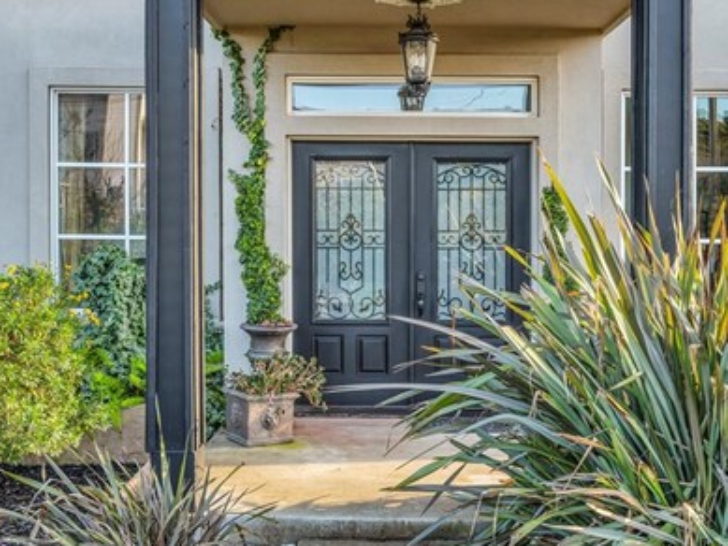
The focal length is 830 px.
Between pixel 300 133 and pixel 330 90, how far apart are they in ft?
1.54

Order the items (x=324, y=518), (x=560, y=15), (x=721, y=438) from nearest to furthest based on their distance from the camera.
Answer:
1. (x=721, y=438)
2. (x=324, y=518)
3. (x=560, y=15)

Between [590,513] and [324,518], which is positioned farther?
[324,518]

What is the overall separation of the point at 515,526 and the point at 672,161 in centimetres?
206

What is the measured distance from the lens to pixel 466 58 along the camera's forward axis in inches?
267

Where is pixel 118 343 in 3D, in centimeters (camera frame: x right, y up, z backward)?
(-188, -54, -643)

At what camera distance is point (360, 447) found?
5.74 metres

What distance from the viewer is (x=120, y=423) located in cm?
601

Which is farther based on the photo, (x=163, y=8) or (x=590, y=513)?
(x=163, y=8)

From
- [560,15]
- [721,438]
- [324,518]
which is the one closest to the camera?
[721,438]

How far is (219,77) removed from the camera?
7069 mm

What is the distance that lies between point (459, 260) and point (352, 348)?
1.15m

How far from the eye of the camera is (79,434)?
5.25 metres

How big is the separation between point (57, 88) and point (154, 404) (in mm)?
4105

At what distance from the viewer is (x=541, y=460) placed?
3.58m

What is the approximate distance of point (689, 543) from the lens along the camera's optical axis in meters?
3.00

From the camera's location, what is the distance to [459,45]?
22.2 ft

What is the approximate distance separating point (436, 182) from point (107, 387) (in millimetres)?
3047

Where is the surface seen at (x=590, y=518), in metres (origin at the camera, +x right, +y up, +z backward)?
(0.90, -0.97, -3.32)

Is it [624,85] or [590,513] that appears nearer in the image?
[590,513]

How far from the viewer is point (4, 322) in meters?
4.85

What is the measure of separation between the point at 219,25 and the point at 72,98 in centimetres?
175

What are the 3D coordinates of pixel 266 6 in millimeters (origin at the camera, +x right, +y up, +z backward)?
(-710, 1946, -6033)
